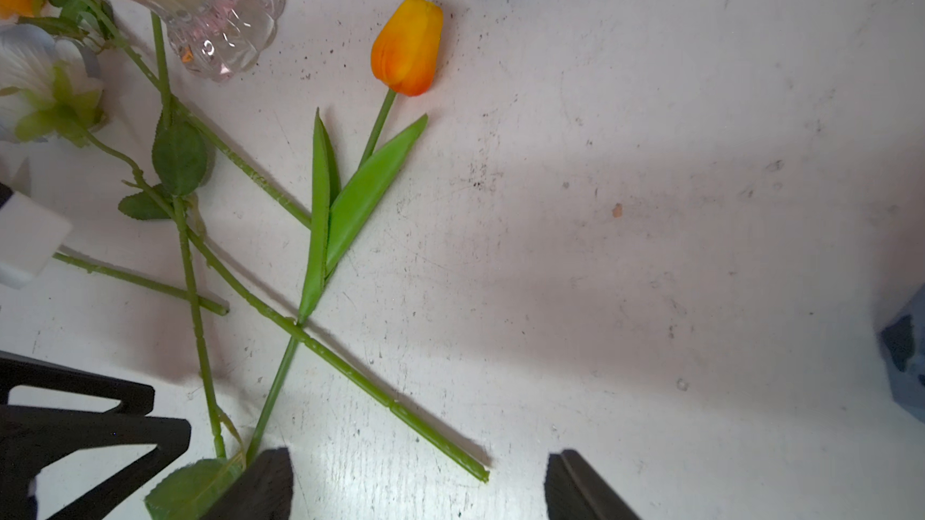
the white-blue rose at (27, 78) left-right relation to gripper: left
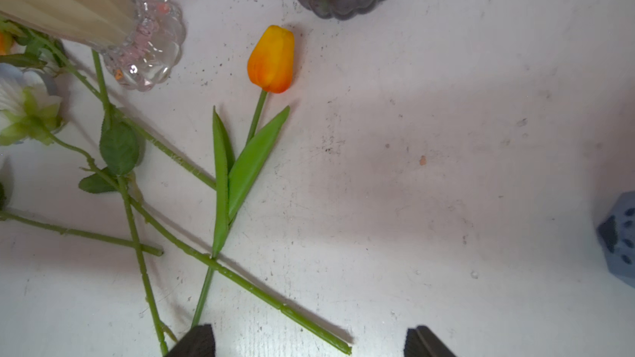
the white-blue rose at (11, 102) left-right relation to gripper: left
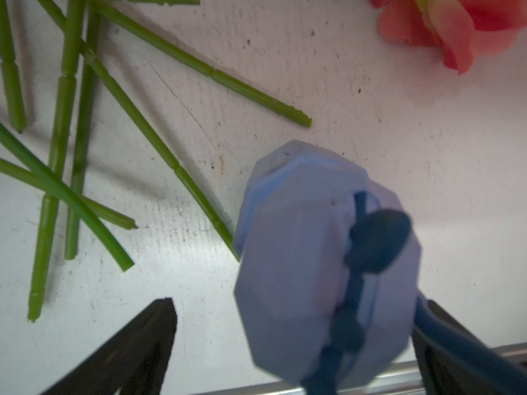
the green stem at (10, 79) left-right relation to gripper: left
